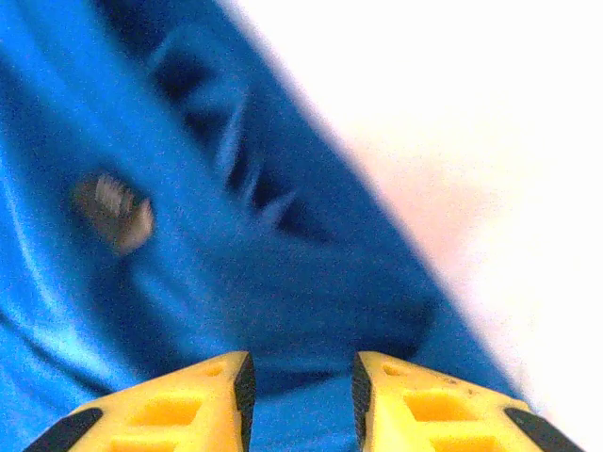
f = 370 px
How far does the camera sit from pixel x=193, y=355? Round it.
I'd say 0.12 m.
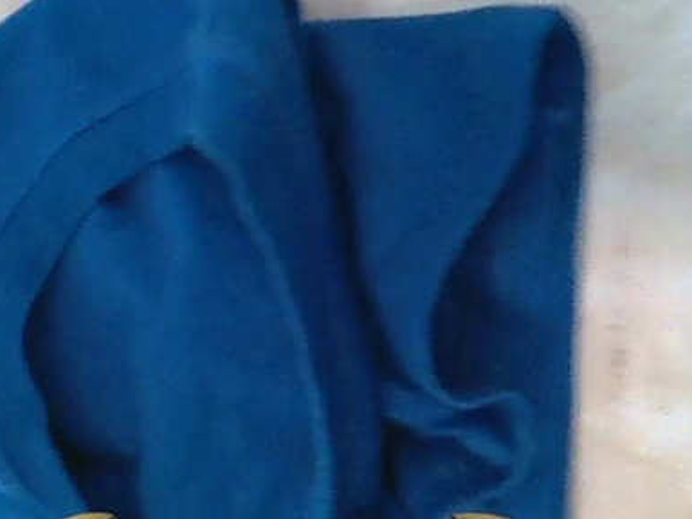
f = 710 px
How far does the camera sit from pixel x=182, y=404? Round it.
I'd say 0.18 m.
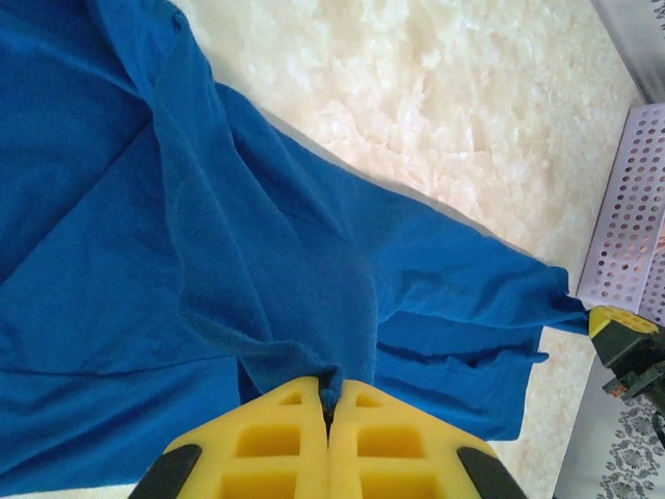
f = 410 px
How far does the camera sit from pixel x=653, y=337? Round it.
I'd say 0.43 m.
